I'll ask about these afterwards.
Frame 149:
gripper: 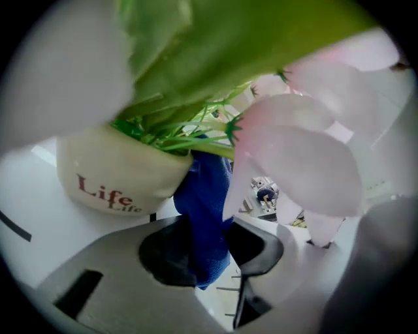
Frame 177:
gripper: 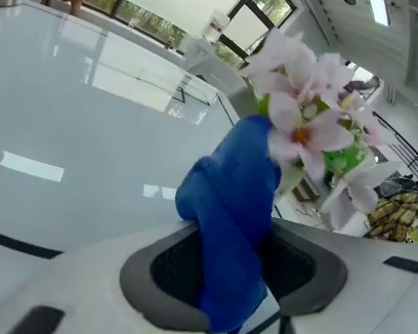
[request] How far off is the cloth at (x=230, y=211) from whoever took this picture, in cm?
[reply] about 8.7 centimeters
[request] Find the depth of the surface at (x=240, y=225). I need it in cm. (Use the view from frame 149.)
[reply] about 6.9 centimeters
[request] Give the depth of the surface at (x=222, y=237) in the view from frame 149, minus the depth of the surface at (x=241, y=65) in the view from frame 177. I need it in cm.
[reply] -256.5 centimeters
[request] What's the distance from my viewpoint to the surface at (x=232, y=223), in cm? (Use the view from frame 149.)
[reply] about 7.6 centimeters
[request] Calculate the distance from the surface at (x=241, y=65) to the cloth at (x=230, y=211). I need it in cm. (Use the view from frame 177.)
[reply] about 332.1 centimeters
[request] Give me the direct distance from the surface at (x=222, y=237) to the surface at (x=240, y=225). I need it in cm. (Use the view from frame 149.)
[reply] about 2.4 centimeters
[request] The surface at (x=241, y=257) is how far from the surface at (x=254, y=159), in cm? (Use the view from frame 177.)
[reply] about 6.2 centimeters
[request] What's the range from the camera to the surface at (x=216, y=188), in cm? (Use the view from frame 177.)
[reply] about 8.8 centimeters
